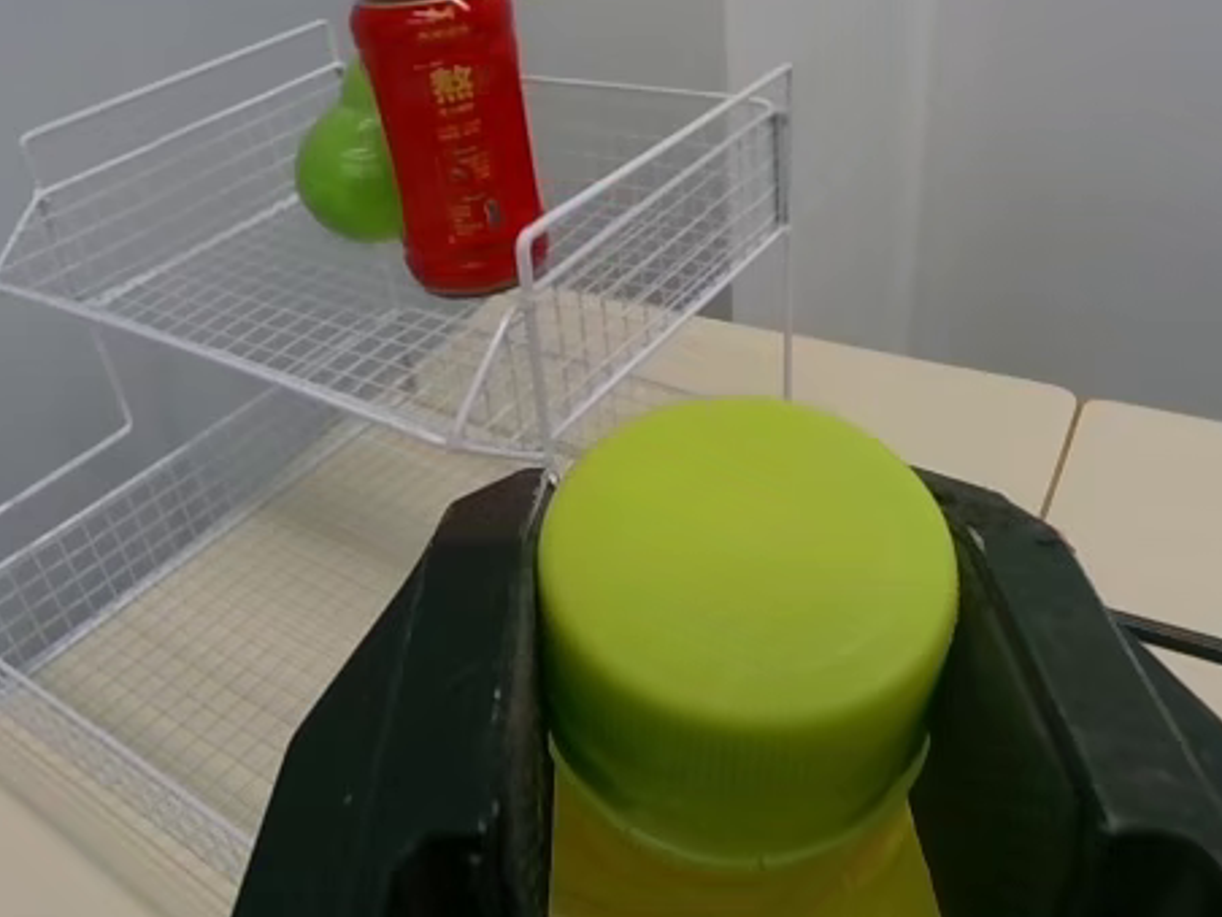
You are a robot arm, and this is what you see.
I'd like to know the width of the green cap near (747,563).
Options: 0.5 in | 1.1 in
1.1 in
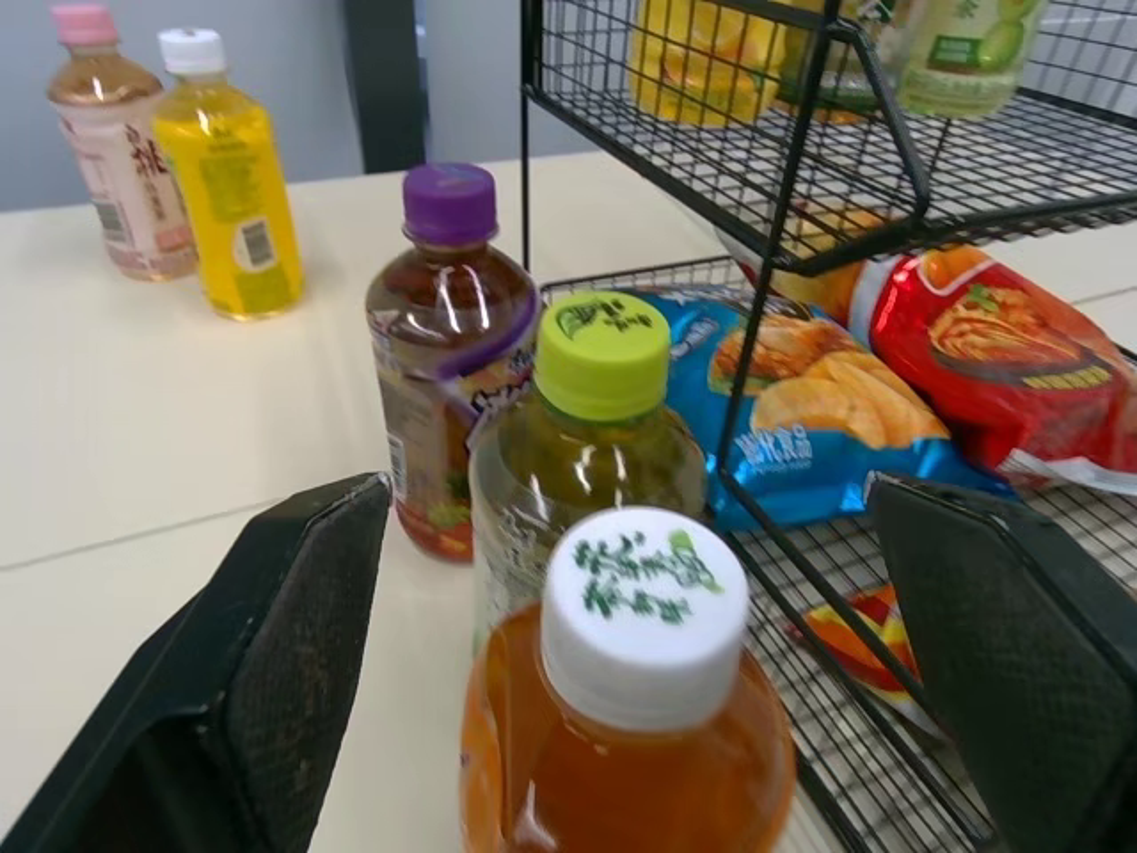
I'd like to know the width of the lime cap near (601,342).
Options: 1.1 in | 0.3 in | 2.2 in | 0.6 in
1.1 in
